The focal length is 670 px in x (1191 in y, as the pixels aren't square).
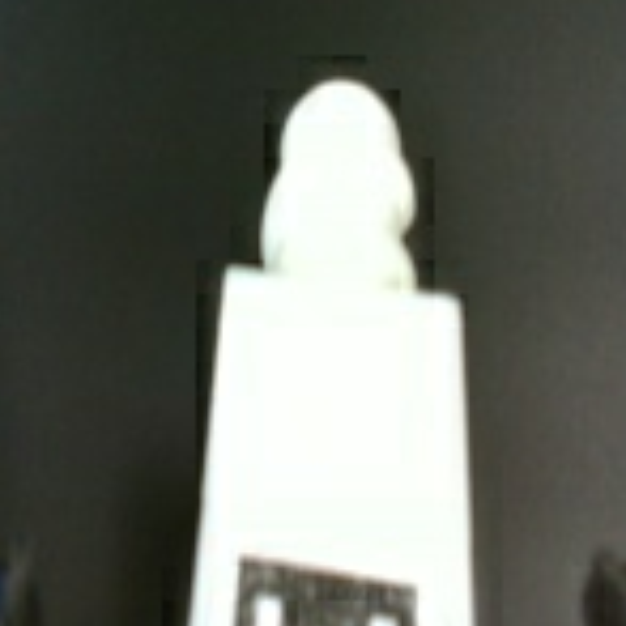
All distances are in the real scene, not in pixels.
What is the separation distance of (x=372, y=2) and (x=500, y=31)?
0.027 meters

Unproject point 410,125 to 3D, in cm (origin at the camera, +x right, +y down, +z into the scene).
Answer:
(1.9, -2.1, 13.3)

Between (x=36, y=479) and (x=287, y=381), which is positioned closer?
(x=287, y=381)

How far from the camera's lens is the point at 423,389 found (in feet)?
0.265

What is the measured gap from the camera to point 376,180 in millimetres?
98

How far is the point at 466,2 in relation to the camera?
14.5 cm

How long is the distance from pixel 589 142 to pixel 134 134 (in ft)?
0.291

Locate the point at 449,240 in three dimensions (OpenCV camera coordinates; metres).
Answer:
(0.025, -0.008, 0.125)

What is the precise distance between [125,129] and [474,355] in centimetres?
7.0

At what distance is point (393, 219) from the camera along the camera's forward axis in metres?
0.098

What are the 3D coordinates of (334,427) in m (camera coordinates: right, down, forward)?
(0.002, 0.008, 0.079)

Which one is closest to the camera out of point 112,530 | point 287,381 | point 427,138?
point 287,381

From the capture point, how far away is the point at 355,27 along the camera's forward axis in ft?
0.463

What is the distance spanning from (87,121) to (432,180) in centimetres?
6.8

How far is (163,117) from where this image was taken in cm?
13.1

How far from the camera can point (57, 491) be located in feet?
0.349

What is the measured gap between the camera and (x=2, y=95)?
0.432ft

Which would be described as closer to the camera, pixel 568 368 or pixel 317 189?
pixel 317 189

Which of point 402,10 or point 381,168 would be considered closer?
point 381,168

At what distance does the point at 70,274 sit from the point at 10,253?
0.038 ft

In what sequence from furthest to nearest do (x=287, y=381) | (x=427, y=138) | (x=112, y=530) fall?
1. (x=427, y=138)
2. (x=112, y=530)
3. (x=287, y=381)

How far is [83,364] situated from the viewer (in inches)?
4.48
